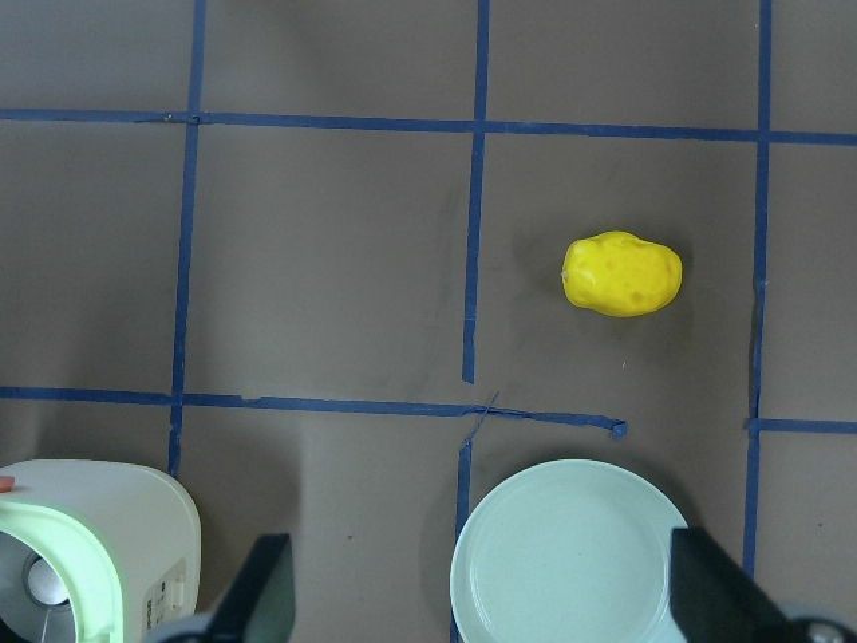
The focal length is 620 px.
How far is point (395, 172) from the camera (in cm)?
52.3
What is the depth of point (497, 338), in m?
0.52
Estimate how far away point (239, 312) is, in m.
0.53
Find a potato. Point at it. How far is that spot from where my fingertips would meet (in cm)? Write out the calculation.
Where the fingertips would meet: pixel (478, 550), depth ≈ 16.0 cm
Potato: pixel (621, 273), depth ≈ 46.0 cm
Ahead = object depth - fingertip depth = 46.0 - 16.0 = 30.0 cm
Right of the fingertips ≈ 12.7 cm
Down from the fingertips ≈ -9.2 cm
Distance = sqrt(ahead^2 + right^2 + down^2) = sqrt(30.0^2 + 12.7^2 + (-9.2)^2) = 33.9 cm
